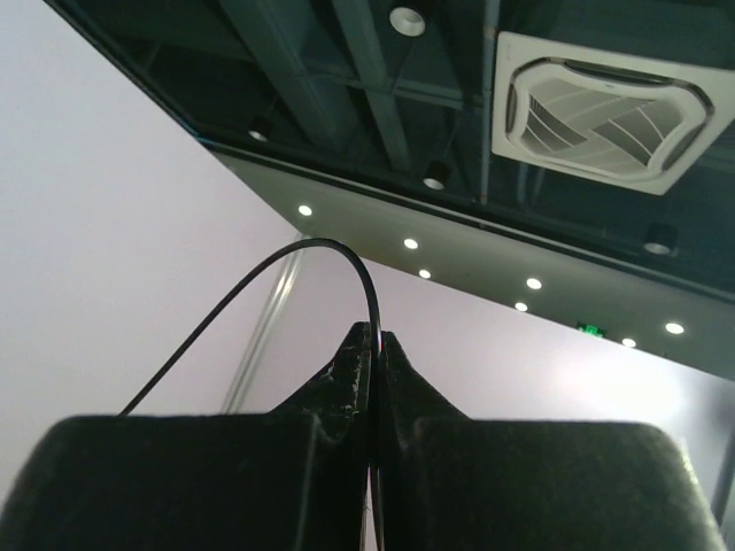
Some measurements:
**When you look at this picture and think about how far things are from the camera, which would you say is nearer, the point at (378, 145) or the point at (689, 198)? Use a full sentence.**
Of the point at (689, 198) and the point at (378, 145), the one nearer the lens is the point at (689, 198).

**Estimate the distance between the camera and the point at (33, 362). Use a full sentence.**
From where the picture was taken, the point at (33, 362) is about 58 centimeters away.

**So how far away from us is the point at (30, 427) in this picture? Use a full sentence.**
From the lens, the point at (30, 427) is about 61 centimeters away.

